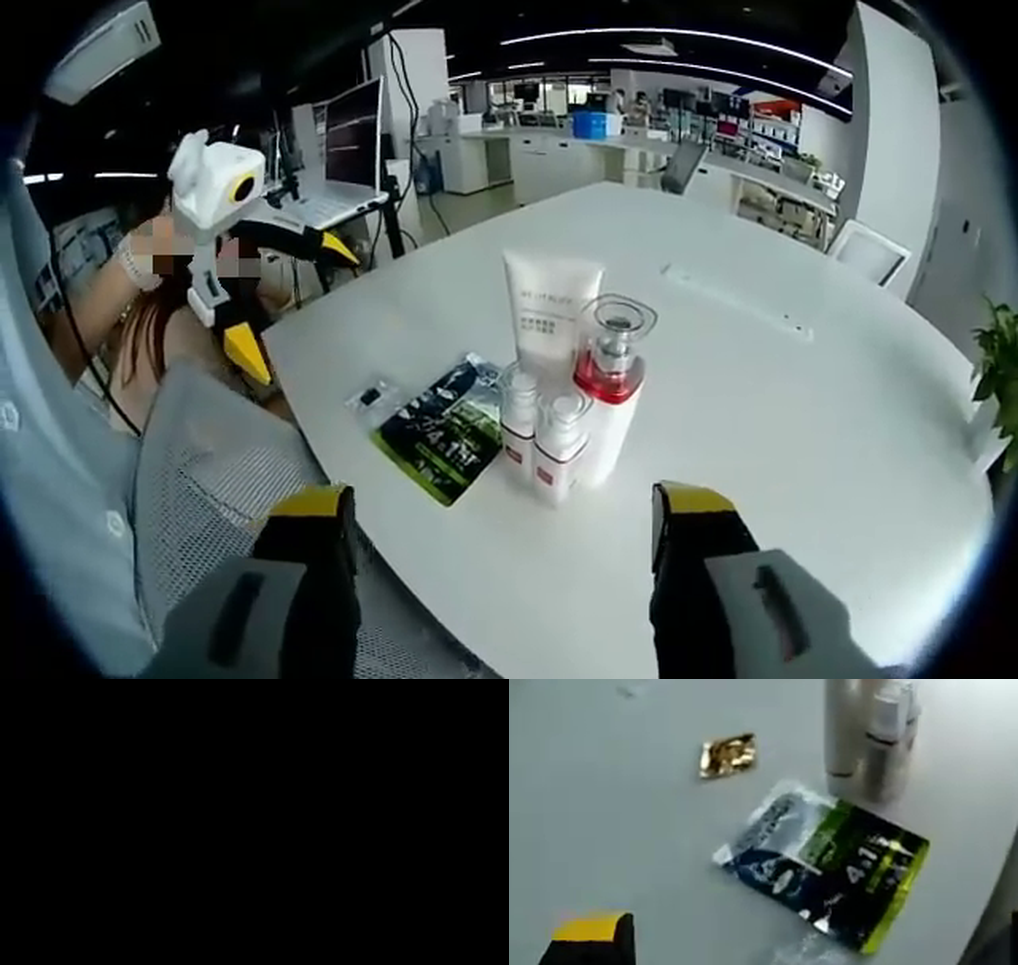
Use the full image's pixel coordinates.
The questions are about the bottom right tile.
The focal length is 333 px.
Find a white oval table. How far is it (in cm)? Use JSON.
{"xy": [638, 843], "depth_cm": 29.4}
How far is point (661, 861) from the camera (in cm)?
28.1
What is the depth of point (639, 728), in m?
0.423
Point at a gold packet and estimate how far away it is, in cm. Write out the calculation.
Pixel: (727, 756)
Opposite edges: (699, 762), (754, 751)
Span in pixels = sqrt((754 - 699)^2 + (762 - 751)^2) = 56 px
Physical span: about 6.6 cm
Distance from the camera = focal length * physical span / span in pixels = 333 * 6.6 / 56 = 39.2 cm
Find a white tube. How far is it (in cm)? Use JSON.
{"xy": [843, 695], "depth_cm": 23.1}
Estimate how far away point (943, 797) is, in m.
0.313
